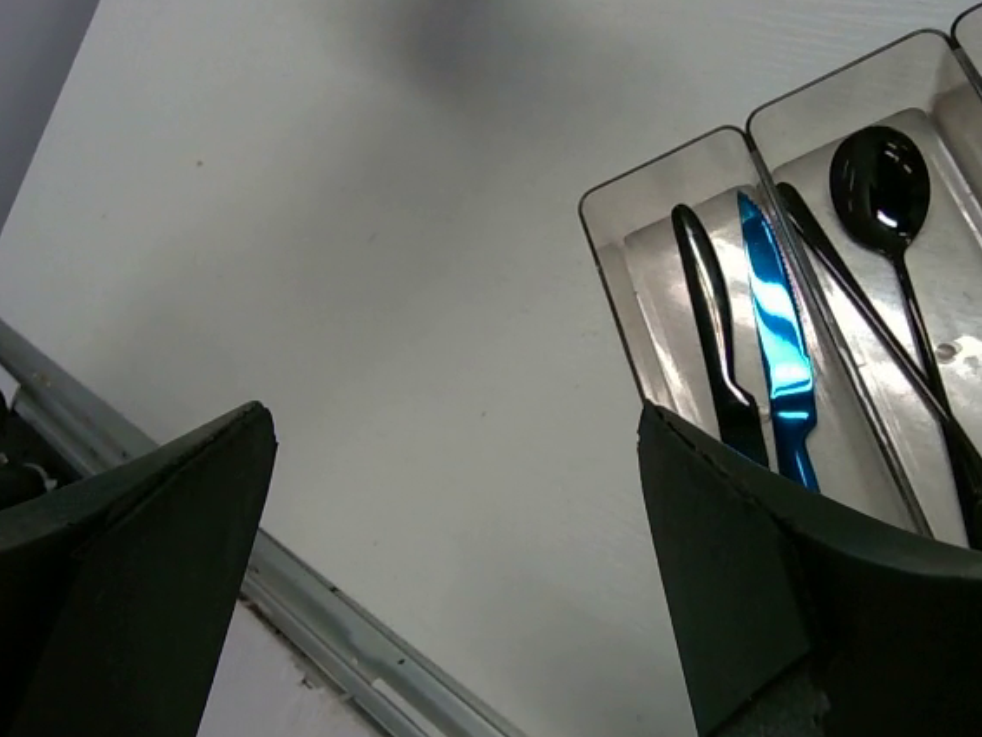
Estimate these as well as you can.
Operator question: is the black spoon located at [878, 169] to the gripper's left in this view?
no

Relative to the gripper, how far over to the left or right is the blue knife located at [786, 363]? Use a full sentence.
For the fingers to line up with the blue knife located at [786, 363], the hand should shift 14.5 centimeters right.

Tell the distance of the fingers tips to the black knife located at [736, 410]. Use a full sentence.
Measured at the fingertips, my distance to the black knife located at [736, 410] is 21.0 centimeters.

How far must the end effector move forward until its tips are level with the black spoon located at [878, 169]? Use a full sentence.
Looking down the gripper's axis, the fingertips are behind the black spoon located at [878, 169] by 16.8 centimeters.

How far does the hand need to go straight ahead to be even with the blue knife located at [786, 363]? Use a full sentence.
The forward distance from the fingertips along the approach axis to the blue knife located at [786, 363] is 11.0 centimeters.

